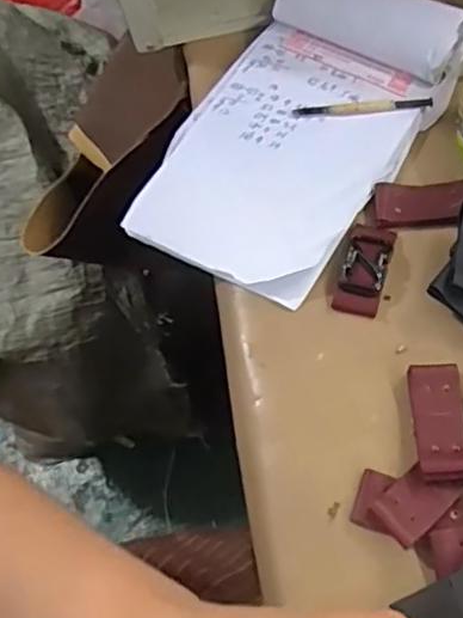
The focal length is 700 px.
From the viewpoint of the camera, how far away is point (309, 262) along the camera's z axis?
408 mm

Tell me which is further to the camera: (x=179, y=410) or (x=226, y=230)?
(x=179, y=410)

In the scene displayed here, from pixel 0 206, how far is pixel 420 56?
514mm

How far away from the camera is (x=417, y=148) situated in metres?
0.447

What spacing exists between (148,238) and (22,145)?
428 mm

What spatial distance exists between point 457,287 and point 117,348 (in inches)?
21.29

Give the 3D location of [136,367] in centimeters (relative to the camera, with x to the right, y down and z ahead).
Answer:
(-10.5, 6.6, 86.9)

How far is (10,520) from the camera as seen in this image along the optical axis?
284 millimetres

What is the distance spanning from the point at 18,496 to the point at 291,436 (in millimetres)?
138

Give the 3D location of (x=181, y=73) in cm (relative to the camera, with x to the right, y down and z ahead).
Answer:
(-3.5, -17.7, 53.0)

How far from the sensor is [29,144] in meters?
0.807

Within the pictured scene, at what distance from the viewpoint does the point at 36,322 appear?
0.800m

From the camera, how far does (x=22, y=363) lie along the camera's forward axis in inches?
31.37

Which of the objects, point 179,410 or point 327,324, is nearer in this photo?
point 327,324

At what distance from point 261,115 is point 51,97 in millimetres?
467

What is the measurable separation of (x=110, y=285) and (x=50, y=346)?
0.291 ft

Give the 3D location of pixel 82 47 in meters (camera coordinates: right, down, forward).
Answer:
(-0.176, -0.323, 0.891)

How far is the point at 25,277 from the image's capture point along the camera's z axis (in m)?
0.804

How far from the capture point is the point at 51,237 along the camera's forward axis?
2.112ft

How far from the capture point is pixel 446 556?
0.327m

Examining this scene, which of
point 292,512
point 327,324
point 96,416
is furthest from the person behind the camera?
point 96,416

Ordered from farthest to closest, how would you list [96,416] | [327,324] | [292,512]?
1. [96,416]
2. [327,324]
3. [292,512]
